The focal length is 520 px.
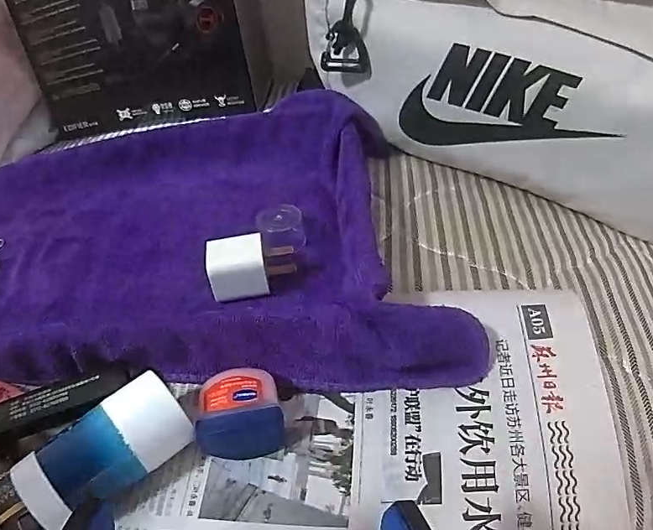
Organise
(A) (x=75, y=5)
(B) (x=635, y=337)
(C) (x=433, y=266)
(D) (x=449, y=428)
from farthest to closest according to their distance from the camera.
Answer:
(A) (x=75, y=5), (C) (x=433, y=266), (B) (x=635, y=337), (D) (x=449, y=428)

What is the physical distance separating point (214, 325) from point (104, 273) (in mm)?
126

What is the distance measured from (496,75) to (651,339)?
6.80 inches

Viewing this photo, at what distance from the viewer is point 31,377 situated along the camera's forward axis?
23.1 cm

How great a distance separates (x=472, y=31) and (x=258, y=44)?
0.24m

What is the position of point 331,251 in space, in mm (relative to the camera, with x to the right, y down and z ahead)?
(3, -8, 291)

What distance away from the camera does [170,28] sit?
406 millimetres

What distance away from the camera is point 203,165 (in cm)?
37.3

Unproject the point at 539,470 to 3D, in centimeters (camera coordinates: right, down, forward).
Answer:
(8.8, 7.7, 18.3)

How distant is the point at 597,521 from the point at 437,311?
10.9 cm

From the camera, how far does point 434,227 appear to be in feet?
1.02

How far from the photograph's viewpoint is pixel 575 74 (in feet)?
0.87

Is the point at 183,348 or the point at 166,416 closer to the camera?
the point at 166,416

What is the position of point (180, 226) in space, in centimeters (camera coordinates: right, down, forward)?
(-9.3, -2.7, 32.5)

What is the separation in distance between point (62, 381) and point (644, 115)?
0.34 m

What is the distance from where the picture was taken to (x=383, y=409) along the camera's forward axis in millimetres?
215

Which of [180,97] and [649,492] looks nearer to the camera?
[649,492]

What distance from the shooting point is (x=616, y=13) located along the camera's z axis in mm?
246

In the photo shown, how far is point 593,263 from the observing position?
0.925 ft

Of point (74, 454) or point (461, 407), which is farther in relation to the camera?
point (461, 407)

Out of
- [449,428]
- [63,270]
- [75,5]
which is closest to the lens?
[449,428]

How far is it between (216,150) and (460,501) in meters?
0.29

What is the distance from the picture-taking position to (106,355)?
0.22m
